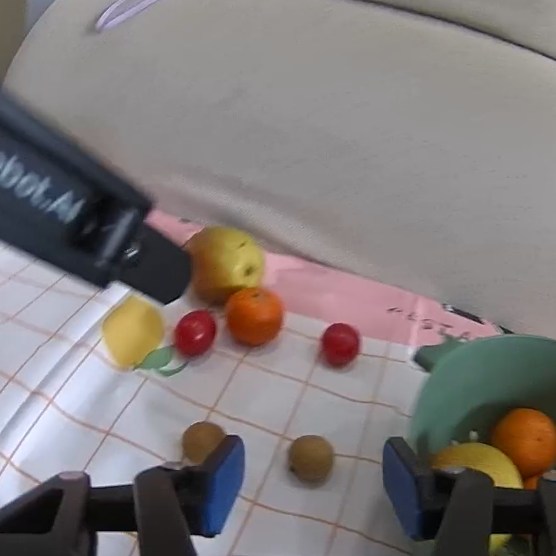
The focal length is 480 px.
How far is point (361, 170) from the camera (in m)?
0.46
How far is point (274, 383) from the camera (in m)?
0.33
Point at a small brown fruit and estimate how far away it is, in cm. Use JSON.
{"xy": [310, 455], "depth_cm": 26.9}
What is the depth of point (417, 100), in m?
0.43
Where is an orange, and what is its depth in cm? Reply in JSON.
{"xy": [526, 435], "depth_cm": 28.0}
